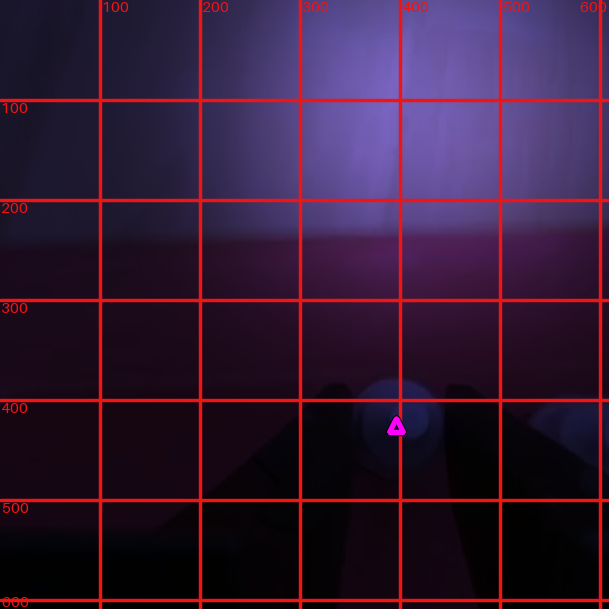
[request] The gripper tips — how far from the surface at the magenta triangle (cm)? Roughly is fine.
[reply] 1
